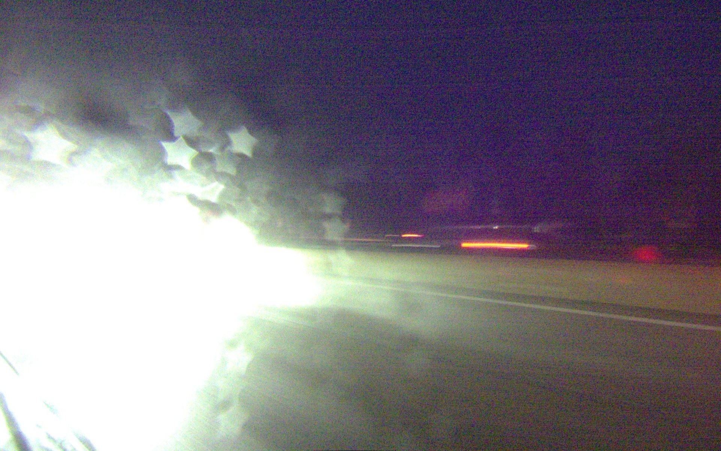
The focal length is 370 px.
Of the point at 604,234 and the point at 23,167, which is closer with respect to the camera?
the point at 23,167

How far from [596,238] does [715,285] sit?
70.3ft

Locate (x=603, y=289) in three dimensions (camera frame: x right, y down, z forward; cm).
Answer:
(485, 123, 731)

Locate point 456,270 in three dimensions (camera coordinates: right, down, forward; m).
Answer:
(2.60, 1.15, 9.55)

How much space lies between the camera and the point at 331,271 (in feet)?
40.9

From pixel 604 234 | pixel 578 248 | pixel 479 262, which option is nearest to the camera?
pixel 479 262

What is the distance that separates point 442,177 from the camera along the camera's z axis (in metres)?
11.5

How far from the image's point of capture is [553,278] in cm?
806

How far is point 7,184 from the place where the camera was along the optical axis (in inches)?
158

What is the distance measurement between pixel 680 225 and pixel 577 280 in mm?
36476

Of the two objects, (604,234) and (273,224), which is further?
(273,224)

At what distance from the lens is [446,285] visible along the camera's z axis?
9.56 meters

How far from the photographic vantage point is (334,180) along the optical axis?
229cm

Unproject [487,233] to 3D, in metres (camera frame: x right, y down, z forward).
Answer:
(6.16, 0.41, 17.35)

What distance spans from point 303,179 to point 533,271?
7.47 m

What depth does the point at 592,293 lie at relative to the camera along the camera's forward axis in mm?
7417

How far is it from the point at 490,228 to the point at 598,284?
9.99 metres

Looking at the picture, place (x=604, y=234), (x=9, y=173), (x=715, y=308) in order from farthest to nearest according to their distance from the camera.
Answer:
1. (x=604, y=234)
2. (x=715, y=308)
3. (x=9, y=173)

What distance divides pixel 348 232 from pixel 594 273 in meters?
64.6

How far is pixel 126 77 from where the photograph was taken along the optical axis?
49.2 inches

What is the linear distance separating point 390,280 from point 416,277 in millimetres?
904

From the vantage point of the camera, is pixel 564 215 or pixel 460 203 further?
pixel 564 215

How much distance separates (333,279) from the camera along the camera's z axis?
449 inches
